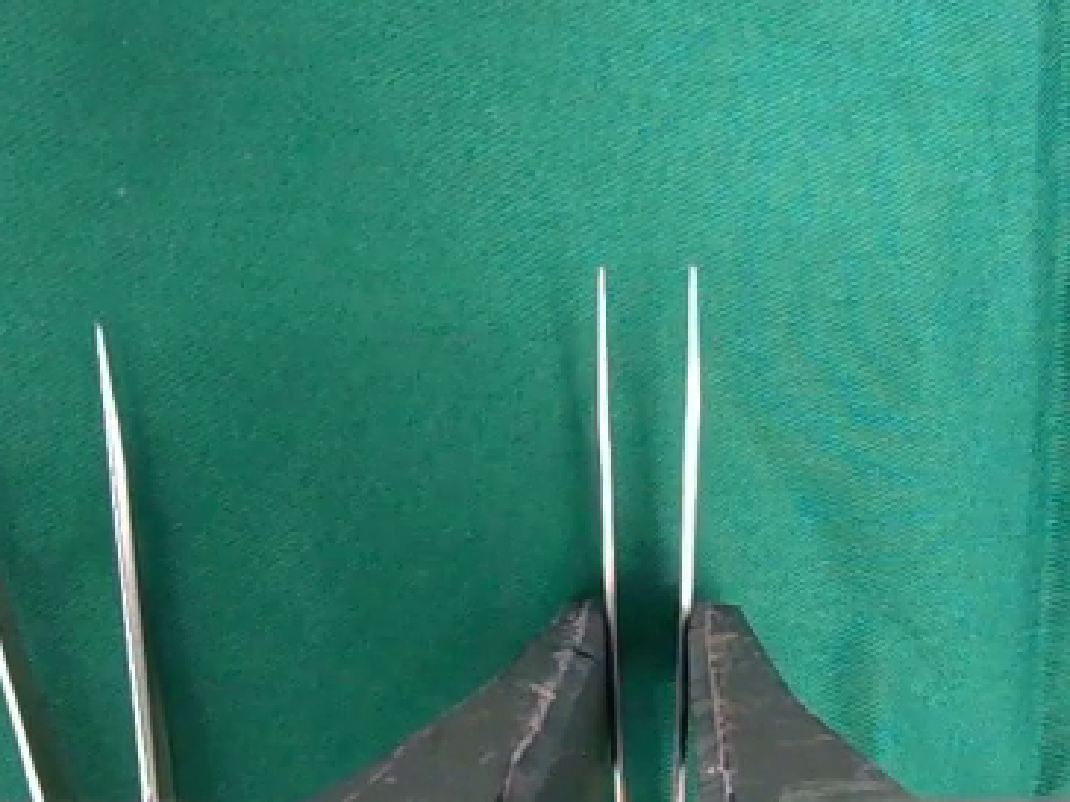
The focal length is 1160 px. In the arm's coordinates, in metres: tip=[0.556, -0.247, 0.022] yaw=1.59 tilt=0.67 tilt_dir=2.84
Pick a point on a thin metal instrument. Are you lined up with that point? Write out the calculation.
Thin metal instrument: pixel (36, 738)
Where the gripper would land if lowered vertically: (645, 624)
Gap right in the picture ≈ -0.074 m
Gap up in the picture ≈ -0.009 m
Picture right, in the arm's axes = (cos(yaw), sin(yaw)) = (cos(1.59), sin(1.59)) = (-0.019, 1.000)
Picture up, in the arm's axes = (-sin(yaw), cos(yaw)) = (-1.000, -0.019)
Move = gap right × picture right + gap up × picture up = -0.074 × (-0.019, 1.000) + (-0.009) × (-1.000, -0.019) = (0.010, -0.074) m
New position = tip + move = (0.556, -0.247) + (0.010, -0.074) = (0.566, -0.321) m
Length of the move = √(0.010² + (-0.074)²) = 0.075 m
Lined up (within 0.02 m)? 0.075 ≥ 0.02, so no
